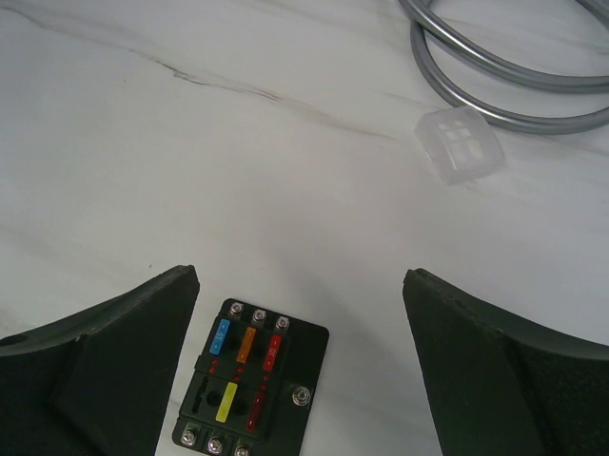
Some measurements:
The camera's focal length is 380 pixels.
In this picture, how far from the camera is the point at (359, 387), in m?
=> Somewhere near 0.225 m.
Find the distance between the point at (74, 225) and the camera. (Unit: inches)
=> Approximately 9.9 in.
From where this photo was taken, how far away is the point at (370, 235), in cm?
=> Its depth is about 27.0 cm.
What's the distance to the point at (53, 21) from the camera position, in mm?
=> 334 mm, roughly.
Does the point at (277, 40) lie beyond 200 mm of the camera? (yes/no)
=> yes
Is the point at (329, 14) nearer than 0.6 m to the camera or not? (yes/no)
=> yes
